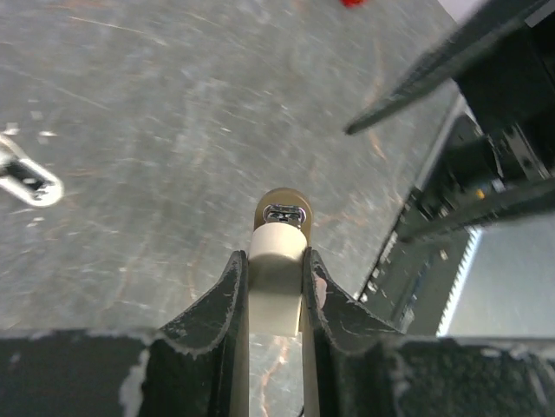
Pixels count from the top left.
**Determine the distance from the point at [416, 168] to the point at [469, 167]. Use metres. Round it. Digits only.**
0.07

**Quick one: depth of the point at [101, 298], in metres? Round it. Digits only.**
0.30

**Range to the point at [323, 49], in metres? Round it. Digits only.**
0.47

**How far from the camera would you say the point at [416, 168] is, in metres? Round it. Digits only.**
0.50

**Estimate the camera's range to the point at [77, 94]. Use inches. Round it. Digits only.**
13

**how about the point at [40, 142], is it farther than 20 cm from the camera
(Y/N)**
Y

